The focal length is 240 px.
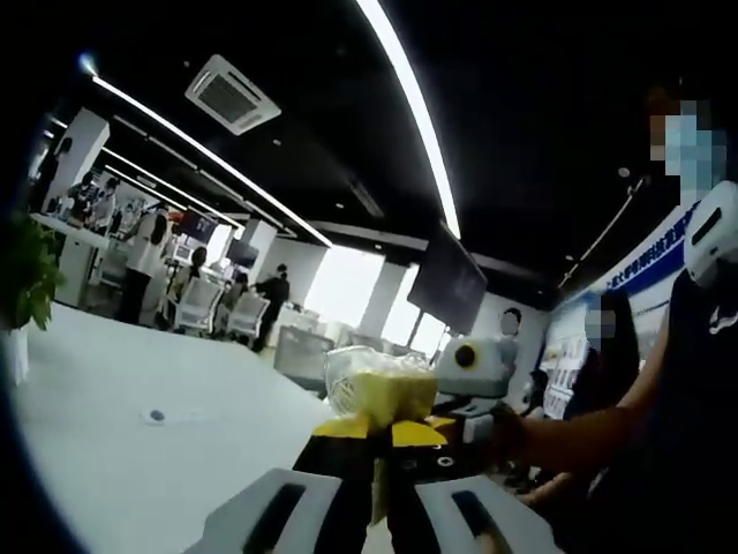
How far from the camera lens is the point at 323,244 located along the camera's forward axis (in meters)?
5.269

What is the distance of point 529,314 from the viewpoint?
3.473m

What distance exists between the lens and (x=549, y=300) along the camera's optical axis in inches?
130.13

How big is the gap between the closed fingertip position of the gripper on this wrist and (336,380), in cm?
2.3

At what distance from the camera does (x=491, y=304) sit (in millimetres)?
3790

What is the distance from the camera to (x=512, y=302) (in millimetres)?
3675

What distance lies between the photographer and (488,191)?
215.8 cm

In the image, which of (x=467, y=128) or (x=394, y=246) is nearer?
(x=467, y=128)

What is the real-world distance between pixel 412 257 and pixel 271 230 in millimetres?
3422

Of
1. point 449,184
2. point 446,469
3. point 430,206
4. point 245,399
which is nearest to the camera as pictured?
point 446,469

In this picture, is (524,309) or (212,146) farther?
(524,309)

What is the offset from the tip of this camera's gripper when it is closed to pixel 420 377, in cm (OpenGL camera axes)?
(2.4, 0.7, -0.3)

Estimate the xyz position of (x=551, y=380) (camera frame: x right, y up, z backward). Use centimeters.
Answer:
(204.8, -98.1, -229.3)

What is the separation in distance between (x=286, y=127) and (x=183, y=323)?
2.269 metres

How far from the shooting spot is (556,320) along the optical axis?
9.628 feet

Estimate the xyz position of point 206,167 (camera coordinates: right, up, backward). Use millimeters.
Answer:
(-3325, 2490, -3258)

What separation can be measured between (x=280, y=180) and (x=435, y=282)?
3468 mm

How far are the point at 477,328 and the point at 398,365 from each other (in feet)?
13.048

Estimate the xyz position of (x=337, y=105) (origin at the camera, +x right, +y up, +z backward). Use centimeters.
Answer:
(-38.8, 169.4, -162.3)

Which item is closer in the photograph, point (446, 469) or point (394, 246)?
point (446, 469)

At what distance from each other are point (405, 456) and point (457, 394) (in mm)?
225

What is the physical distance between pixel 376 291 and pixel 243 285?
2.555 m

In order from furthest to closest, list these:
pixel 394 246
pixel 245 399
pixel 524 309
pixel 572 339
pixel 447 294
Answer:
pixel 394 246, pixel 524 309, pixel 572 339, pixel 447 294, pixel 245 399

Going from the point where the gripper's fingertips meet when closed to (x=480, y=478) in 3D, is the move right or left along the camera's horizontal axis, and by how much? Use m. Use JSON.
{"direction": "right", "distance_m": 0.033}

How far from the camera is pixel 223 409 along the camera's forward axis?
52.1 centimetres

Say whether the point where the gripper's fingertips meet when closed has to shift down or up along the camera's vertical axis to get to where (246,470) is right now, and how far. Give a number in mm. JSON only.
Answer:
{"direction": "down", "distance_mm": 305}

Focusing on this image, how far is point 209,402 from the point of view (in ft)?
1.671
